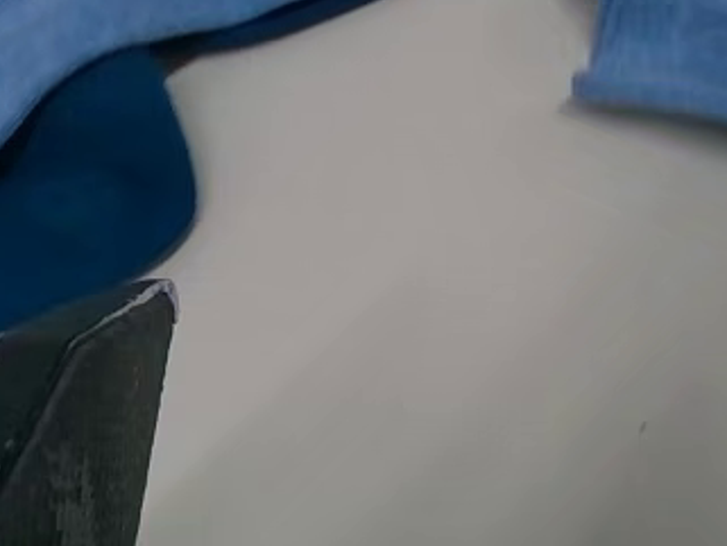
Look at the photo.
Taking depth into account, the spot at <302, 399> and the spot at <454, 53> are 10.2cm apart.
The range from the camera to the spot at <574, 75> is 20.6cm.
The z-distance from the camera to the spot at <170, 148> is 20.2cm.
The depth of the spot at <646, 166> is 19.4cm.
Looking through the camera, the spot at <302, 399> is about 16.8cm away.
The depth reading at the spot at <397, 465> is 15.8cm.
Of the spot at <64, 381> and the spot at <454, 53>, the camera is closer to the spot at <64, 381>.
